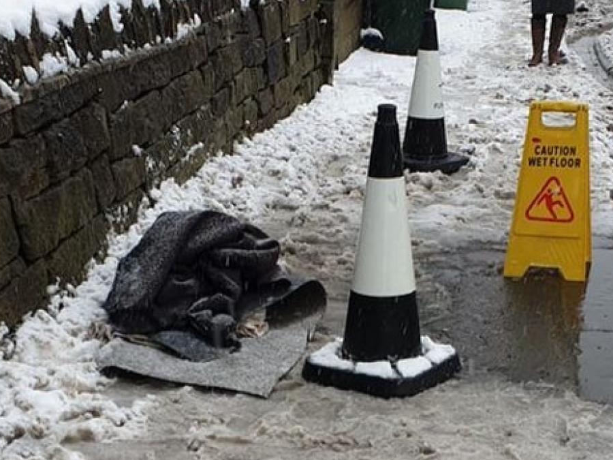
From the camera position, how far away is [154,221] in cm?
539

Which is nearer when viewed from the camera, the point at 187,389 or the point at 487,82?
the point at 187,389

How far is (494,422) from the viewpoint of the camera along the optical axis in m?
3.71

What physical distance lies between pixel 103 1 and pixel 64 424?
231 centimetres

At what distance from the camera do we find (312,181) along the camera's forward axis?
275 inches

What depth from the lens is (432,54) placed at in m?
7.43

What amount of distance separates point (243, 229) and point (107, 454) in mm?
1541

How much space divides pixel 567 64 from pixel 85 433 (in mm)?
10245

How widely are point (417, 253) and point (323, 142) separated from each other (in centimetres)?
257

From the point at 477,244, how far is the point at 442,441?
2.39 meters

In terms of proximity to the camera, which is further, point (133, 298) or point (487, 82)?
point (487, 82)

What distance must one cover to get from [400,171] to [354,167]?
328cm

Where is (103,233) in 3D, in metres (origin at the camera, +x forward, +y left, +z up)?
(4.94, 0.96, -0.02)

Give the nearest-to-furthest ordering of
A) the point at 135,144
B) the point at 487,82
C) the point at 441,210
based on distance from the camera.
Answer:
the point at 135,144
the point at 441,210
the point at 487,82

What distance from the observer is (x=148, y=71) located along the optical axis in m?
5.60

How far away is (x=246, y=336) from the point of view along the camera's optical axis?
14.4 feet

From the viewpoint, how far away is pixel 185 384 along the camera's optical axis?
3.96 metres

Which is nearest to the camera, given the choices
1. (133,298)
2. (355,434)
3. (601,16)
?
(355,434)

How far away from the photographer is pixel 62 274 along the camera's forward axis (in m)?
4.47

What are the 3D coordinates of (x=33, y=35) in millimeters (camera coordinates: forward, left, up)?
(4267, 1110, 793)

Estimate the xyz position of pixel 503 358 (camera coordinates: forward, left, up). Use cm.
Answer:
(428, -82, -53)

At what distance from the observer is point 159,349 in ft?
13.8

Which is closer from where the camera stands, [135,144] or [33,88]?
[33,88]
